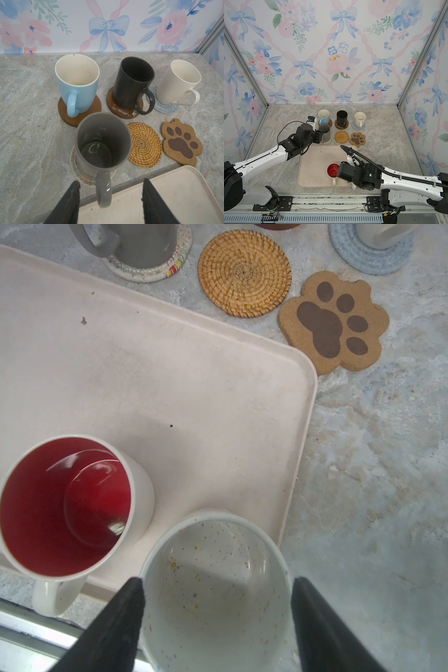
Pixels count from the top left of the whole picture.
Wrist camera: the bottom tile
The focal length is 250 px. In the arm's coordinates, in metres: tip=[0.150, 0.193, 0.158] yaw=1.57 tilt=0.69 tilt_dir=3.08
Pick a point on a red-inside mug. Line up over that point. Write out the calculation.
Red-inside mug: pixel (64, 503)
Going straight down, the gripper lands at: (207, 542)
Offset right in the picture ≈ -0.126 m
Offset up in the picture ≈ 0.034 m
Picture right, in the arm's axes = (cos(yaw), sin(yaw)) = (cos(1.57), sin(1.57)) = (0.001, 1.000)
Picture up, in the arm's axes = (-sin(yaw), cos(yaw)) = (-1.000, 0.001)
Move = offset right × picture right + offset up × picture up = -0.126 × (0.001, 1.000) + 0.034 × (-1.000, 0.001) = (-0.034, -0.126) m
Target = tip + move = (0.150, 0.193) + (-0.034, -0.126) = (0.116, 0.067) m
Distance to move = √((-0.034)² + (-0.126)²) = 0.131 m
Lined up to begin with (within 0.02 m)? 0.131 ≥ 0.02, so no
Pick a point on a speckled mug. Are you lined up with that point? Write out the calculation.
Speckled mug: pixel (212, 553)
Going straight down, the gripper lands at: (207, 542)
Offset right in the picture ≈ 0.004 m
Offset up in the picture ≈ -0.009 m
Picture right, in the arm's axes = (cos(yaw), sin(yaw)) = (cos(1.57), sin(1.57)) = (0.001, 1.000)
Picture up, in the arm's axes = (-sin(yaw), cos(yaw)) = (-1.000, 0.001)
Move = offset right × picture right + offset up × picture up = 0.004 × (0.001, 1.000) + (-0.009) × (-1.000, 0.001) = (0.009, 0.004) m
Target = tip + move = (0.150, 0.193) + (0.009, 0.004) = (0.159, 0.197) m
Distance to move = √(0.009² + 0.004²) = 0.010 m
Lined up (within 0.02 m)? 0.010 < 0.02, so yes
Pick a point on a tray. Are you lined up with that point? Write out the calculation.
Tray: pixel (71, 359)
Going straight down, the gripper lands at: (207, 542)
Offset right in the picture ≈ -0.138 m
Offset up in the picture ≈ 0.169 m
Picture right, in the arm's axes = (cos(yaw), sin(yaw)) = (cos(1.57), sin(1.57)) = (0.001, 1.000)
Picture up, in the arm's axes = (-sin(yaw), cos(yaw)) = (-1.000, 0.001)
Move = offset right × picture right + offset up × picture up = -0.138 × (0.001, 1.000) + 0.169 × (-1.000, 0.001) = (-0.169, -0.138) m
Target = tip + move = (0.150, 0.193) + (-0.169, -0.138) = (-0.019, 0.055) m
Distance to move = √((-0.169)² + (-0.138)²) = 0.218 m
Lined up (within 0.02 m)? 0.218 ≥ 0.02, so no
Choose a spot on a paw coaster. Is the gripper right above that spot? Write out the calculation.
Paw coaster: pixel (334, 321)
Going straight down, the gripper lands at: (207, 542)
Offset right in the picture ≈ 0.142 m
Offset up in the picture ≈ 0.220 m
Picture right, in the arm's axes = (cos(yaw), sin(yaw)) = (cos(1.57), sin(1.57)) = (0.001, 1.000)
Picture up, in the arm's axes = (-sin(yaw), cos(yaw)) = (-1.000, 0.001)
Move = offset right × picture right + offset up × picture up = 0.142 × (0.001, 1.000) + 0.220 × (-1.000, 0.001) = (-0.220, 0.142) m
Target = tip + move = (0.150, 0.193) + (-0.220, 0.142) = (-0.070, 0.335) m
Distance to move = √((-0.220)² + 0.142²) = 0.262 m
Lined up (within 0.02 m)? 0.262 ≥ 0.02, so no
